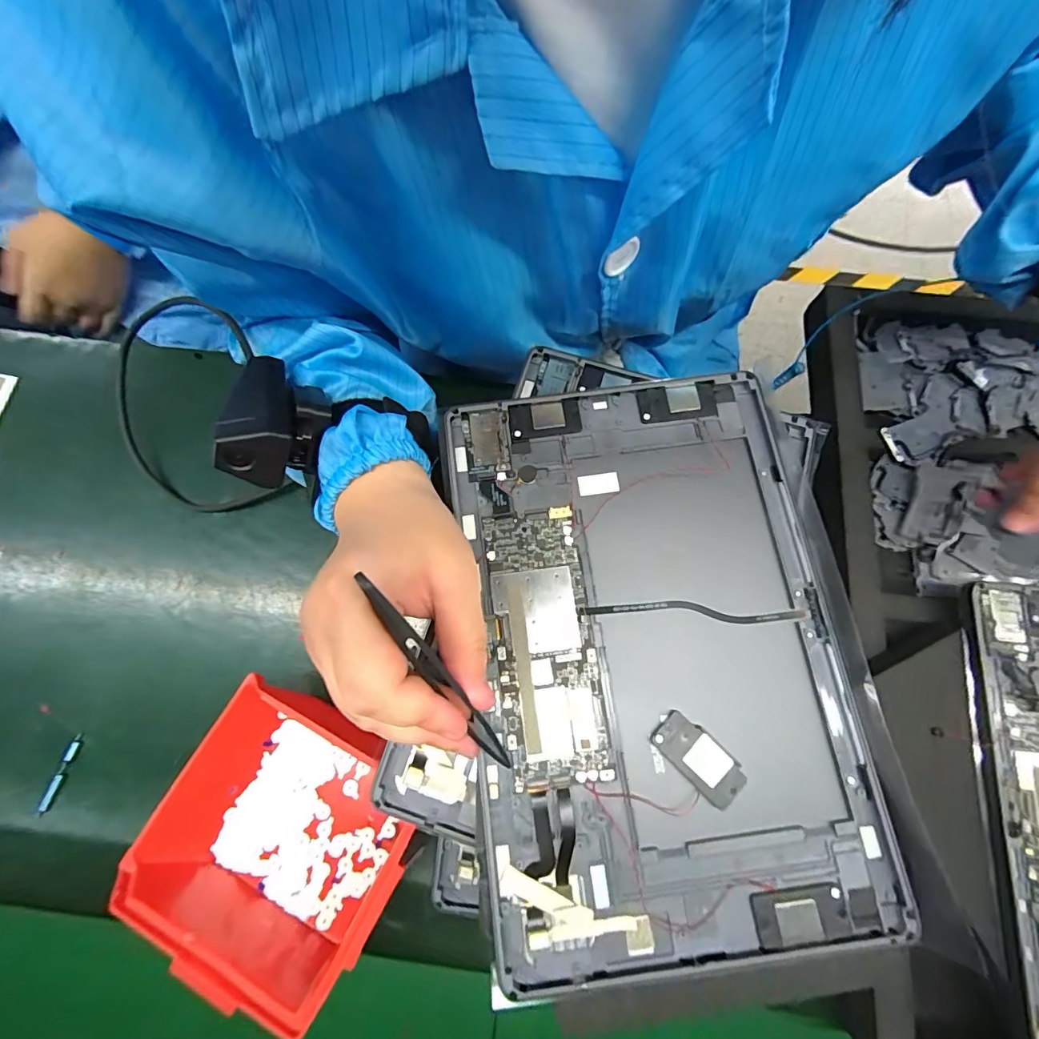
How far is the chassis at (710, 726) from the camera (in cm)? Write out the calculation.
Edges: (616, 389), (711, 970)
Physical span ≈ 27.5 cm
Span in the image = √((711 - 616)² + (970 - 389)²) = 589 px
Focal length ≈ 470 px
Depth = focal length · physical span / span in the image = 470 · 27.5 / 589 = 21.9 cm
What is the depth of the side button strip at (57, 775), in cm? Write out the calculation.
Edges: (81, 734), (39, 816)
Physical span ≈ 6.0 cm
Span in the image = √((81 - 39)² + (816 - 734)²) = 92 px
Depth = focal length · physical span / span in the image = 470 · 6.0 / 92 = 30.7 cm
